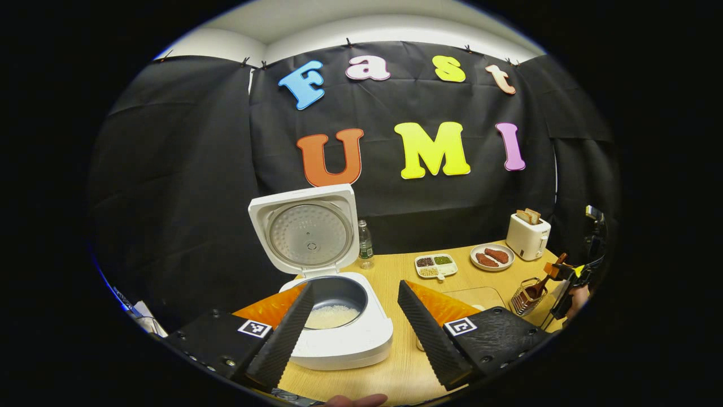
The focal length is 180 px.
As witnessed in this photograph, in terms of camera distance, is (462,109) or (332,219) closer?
(332,219)

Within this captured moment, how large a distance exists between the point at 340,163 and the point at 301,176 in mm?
201

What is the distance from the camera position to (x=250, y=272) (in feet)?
2.309

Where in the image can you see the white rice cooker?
[350, 342]

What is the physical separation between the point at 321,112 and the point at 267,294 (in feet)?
3.586

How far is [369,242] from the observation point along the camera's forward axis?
0.661 metres

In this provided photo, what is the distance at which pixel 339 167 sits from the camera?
80.3 centimetres

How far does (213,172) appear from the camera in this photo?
1.909 feet

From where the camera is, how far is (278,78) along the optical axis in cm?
70.5

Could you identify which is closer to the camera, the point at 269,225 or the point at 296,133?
the point at 269,225

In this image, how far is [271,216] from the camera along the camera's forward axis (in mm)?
342

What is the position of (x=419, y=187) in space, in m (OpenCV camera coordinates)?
(0.266, -0.094, 0.775)

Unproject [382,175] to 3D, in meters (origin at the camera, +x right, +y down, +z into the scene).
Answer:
(0.095, -0.153, 0.790)

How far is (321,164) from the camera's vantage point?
2.639ft

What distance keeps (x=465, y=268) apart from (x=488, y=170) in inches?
21.06

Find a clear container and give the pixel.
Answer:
(477,297)

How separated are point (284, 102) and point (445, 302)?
41.92 inches

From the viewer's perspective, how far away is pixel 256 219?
327mm

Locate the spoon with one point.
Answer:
(536,287)

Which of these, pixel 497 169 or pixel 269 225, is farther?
pixel 497 169
